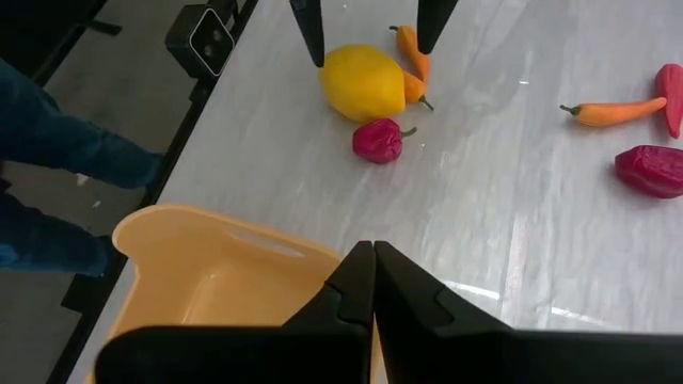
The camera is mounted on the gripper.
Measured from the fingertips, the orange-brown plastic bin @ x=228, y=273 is seven inches away.
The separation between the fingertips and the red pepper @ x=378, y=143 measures six inches.
